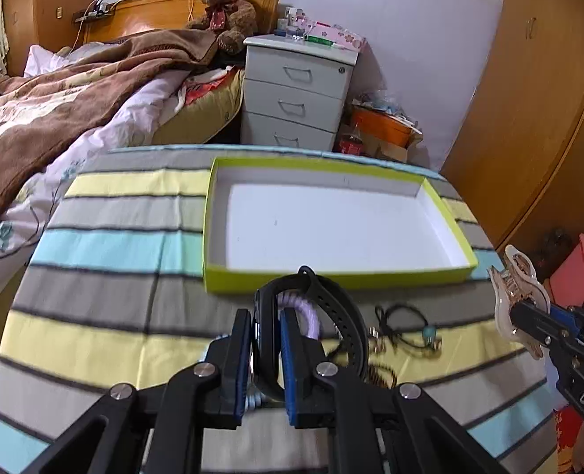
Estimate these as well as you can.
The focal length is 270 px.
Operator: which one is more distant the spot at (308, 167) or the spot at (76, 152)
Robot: the spot at (76, 152)
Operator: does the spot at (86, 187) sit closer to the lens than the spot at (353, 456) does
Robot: no
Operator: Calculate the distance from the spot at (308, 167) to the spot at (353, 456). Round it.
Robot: approximately 0.30 meters
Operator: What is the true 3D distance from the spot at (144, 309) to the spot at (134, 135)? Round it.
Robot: approximately 0.49 meters
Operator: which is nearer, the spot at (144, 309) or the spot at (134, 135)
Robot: the spot at (144, 309)
